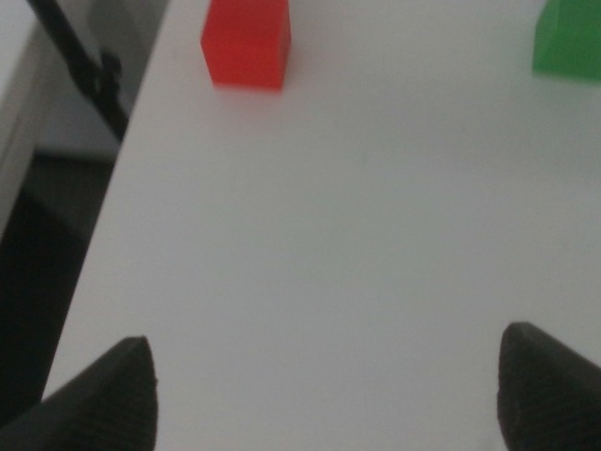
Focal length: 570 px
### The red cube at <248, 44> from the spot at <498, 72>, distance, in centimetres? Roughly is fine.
Close to 19 cm.

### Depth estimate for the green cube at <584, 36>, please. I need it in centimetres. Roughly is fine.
It's 38 cm away.

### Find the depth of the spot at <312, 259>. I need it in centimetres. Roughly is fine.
37 cm from the camera.

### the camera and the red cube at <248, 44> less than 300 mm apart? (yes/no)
no

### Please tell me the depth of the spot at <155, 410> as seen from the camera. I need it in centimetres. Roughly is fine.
The depth is 12 cm.

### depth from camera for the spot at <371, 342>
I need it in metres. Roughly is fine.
Roughly 0.35 m from the viewpoint.

